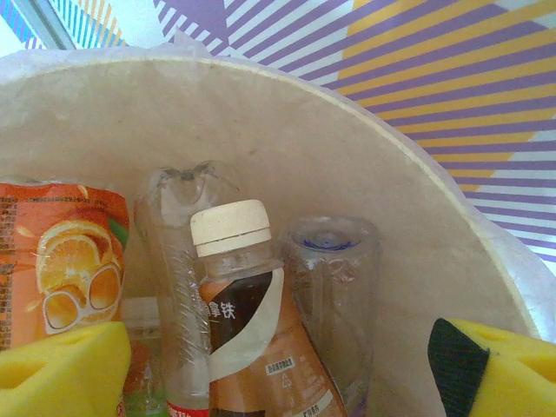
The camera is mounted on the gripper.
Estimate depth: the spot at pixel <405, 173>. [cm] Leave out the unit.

12.1

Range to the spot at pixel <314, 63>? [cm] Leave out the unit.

18.1

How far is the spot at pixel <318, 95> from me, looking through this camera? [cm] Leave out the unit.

13.3

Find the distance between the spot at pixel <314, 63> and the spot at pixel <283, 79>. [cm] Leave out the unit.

5.3

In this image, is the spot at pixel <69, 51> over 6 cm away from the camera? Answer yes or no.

yes

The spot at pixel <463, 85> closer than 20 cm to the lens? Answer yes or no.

yes

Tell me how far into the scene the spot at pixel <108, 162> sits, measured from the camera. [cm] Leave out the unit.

17.7

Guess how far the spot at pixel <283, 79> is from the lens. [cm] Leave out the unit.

13.8

